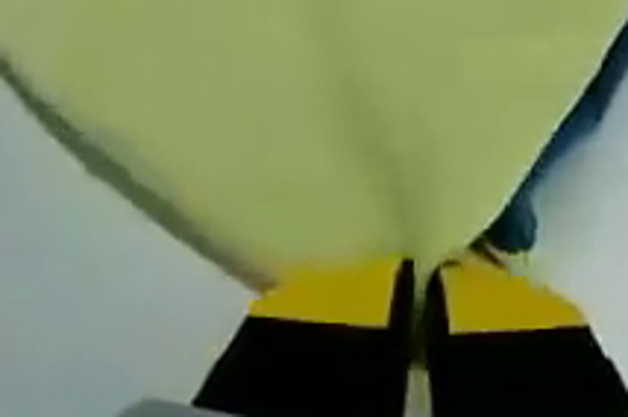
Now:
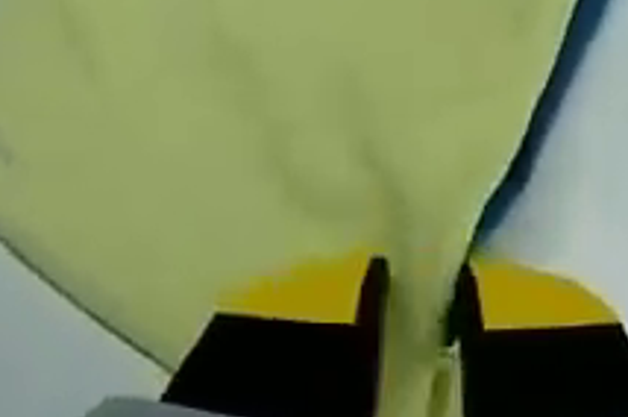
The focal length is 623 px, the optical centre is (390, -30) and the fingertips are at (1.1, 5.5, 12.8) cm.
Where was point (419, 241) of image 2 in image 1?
[481, 167]
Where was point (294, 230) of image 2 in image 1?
[352, 153]
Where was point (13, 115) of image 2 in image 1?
[78, 16]
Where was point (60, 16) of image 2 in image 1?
out of view
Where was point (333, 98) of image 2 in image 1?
[411, 21]
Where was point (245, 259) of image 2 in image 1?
[300, 177]
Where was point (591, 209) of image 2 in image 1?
out of view
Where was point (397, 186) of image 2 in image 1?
[464, 111]
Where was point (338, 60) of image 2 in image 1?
out of view
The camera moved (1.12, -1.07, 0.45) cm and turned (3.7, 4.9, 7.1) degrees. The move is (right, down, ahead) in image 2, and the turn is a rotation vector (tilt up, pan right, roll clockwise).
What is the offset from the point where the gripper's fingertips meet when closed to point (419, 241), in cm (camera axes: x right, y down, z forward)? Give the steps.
Match in image 1: (481, 167)
Lens distortion: too large to triangulate
Depth by eye: about 13.1 cm
Right of the camera: about 0.7 cm
Down from the camera: about 6.1 cm
From the fingertips = (right, down, depth) - fingertips = (0.7, 6.1, 13.1) - (1.1, 5.5, 12.8) = (-0.4, 0.6, 0.3) cm
Between the fingers? yes
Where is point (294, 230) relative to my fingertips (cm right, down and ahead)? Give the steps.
Match in image 1: (352, 153)
Lens distortion: too large to triangulate
Depth by eye: about 15.3 cm
Right of the camera: about -2.5 cm
Down from the camera: about 6.9 cm
From the fingertips = (right, down, depth) - fingertips = (-2.5, 6.9, 15.3) - (1.1, 5.5, 12.8) = (-3.6, 1.4, 2.5) cm
Between the fingers? no
